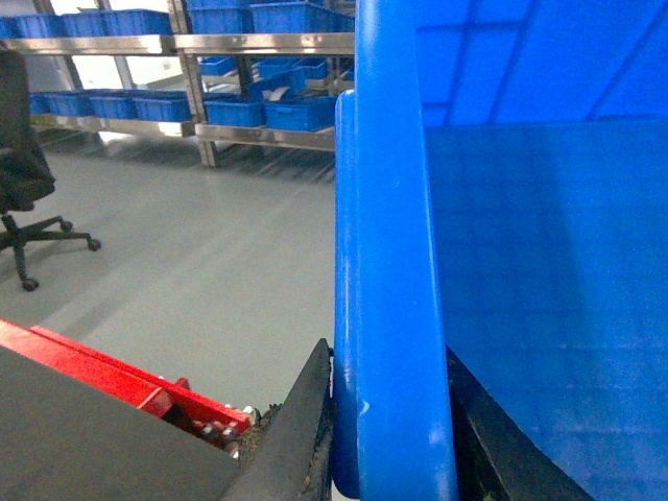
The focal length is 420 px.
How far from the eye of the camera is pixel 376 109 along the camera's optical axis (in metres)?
0.093

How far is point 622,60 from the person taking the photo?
222mm

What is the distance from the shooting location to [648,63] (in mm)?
223

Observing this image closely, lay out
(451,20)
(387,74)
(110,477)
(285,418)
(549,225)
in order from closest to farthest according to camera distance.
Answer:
(285,418)
(387,74)
(451,20)
(549,225)
(110,477)

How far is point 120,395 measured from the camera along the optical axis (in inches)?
17.45

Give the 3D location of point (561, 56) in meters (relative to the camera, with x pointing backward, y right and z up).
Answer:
(-0.221, 0.113, 0.107)

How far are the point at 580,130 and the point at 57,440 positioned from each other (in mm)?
508

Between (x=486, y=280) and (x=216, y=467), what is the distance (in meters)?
0.286

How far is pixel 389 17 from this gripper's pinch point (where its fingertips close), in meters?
0.083

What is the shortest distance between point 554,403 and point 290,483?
19.6 centimetres

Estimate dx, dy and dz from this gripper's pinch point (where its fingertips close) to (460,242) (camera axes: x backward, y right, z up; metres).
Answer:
(-0.154, 0.061, 0.033)

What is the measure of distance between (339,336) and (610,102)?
0.256 meters

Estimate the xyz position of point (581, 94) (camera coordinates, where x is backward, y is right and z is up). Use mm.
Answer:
(-245, 137, 97)

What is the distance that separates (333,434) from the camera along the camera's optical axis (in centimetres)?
7.7

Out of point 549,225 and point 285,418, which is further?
point 549,225

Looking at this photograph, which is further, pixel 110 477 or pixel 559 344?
pixel 110 477

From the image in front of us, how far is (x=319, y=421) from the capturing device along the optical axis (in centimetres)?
7.6

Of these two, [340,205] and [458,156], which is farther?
[458,156]

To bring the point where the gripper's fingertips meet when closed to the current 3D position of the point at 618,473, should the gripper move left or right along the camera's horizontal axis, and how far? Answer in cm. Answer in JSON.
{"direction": "right", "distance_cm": 12.4}

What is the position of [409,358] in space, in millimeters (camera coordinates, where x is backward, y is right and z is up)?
(-73, 11, -17)

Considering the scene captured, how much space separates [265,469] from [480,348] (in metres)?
0.187

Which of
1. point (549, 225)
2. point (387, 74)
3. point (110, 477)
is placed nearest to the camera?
point (387, 74)

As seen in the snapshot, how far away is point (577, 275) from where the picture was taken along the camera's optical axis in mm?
243

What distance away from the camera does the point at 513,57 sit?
0.223 m

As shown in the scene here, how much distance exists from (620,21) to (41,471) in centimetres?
52.9

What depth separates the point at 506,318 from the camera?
9.32 inches

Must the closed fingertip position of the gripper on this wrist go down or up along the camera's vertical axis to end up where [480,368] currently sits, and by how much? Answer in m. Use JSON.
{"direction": "down", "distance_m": 0.035}
